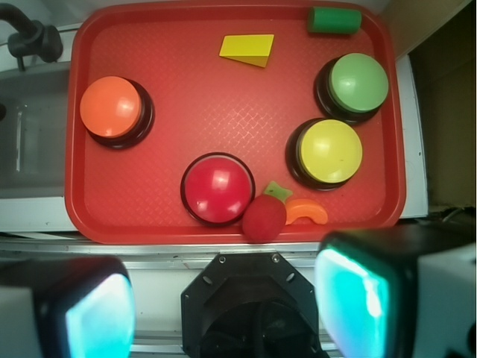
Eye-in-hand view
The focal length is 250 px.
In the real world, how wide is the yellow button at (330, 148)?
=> approximately 7.1 cm
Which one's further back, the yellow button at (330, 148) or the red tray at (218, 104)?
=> the red tray
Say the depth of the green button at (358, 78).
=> approximately 27.3 cm
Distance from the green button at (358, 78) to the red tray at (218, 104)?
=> approximately 16.8 cm
